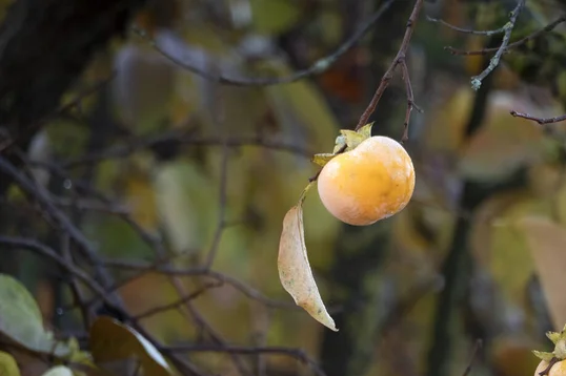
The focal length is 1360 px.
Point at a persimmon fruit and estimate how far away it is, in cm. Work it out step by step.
Pixel: (367, 182)
Edge pixels: (323, 204), (410, 159)
Size in pixels = √((410 - 323)² + (204 - 159)²) = 98 px
Actual size ≈ 5.6 cm
Depth = focal length × actual size / size in pixels = 1360 × 5.6 / 98 = 77.7 cm
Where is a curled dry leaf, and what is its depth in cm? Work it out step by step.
Pixel: (300, 266)
Edge pixels: (289, 209), (328, 328)
Size in pixels = √((328 - 289)² + (328 - 209)²) = 125 px
Actual size ≈ 7.6 cm
Depth = focal length × actual size / size in pixels = 1360 × 7.6 / 125 = 82.7 cm
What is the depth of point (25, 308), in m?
1.052
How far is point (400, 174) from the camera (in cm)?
77.8
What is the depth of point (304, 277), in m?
0.814
